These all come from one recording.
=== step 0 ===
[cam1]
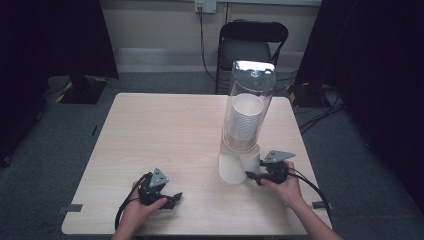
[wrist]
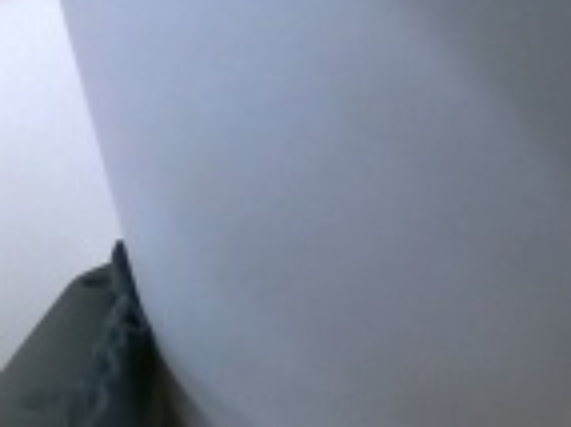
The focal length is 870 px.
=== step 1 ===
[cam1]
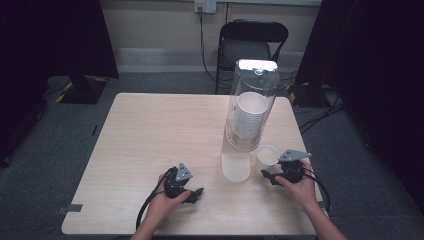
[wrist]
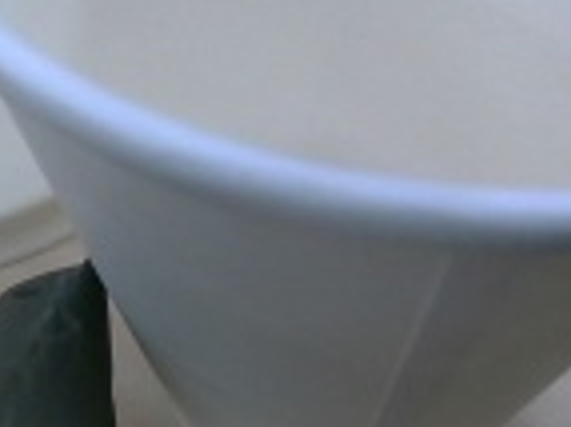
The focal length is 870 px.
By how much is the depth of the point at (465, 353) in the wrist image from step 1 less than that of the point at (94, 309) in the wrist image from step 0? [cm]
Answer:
3.4 centimeters.
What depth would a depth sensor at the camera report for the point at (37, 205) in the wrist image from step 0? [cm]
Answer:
13.9 centimeters.
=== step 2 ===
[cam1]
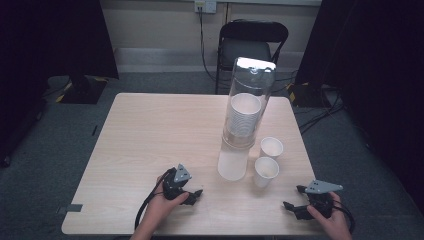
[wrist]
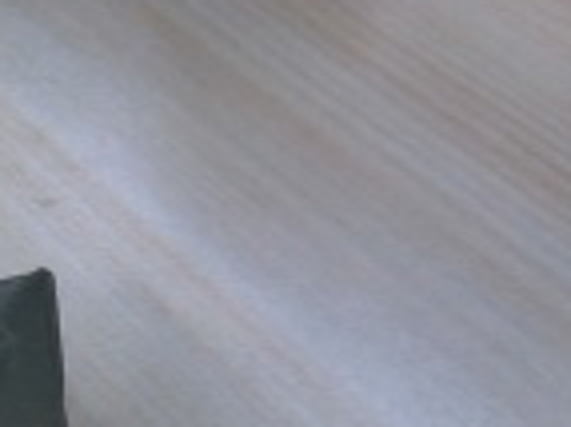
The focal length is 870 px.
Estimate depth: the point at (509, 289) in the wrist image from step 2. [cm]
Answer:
11.4 centimeters.
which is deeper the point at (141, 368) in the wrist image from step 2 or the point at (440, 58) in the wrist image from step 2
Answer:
The point at (440, 58) in the wrist image from step 2.
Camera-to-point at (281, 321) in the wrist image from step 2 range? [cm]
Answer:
11.3 centimeters.
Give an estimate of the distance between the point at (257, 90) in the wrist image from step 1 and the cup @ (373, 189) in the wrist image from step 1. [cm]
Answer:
5.6 centimeters.
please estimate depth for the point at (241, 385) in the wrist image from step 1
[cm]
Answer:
7.2 centimeters.
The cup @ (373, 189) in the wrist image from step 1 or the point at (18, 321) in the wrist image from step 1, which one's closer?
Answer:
The cup @ (373, 189) in the wrist image from step 1.
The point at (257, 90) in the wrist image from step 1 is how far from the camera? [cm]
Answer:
9.3 centimeters.
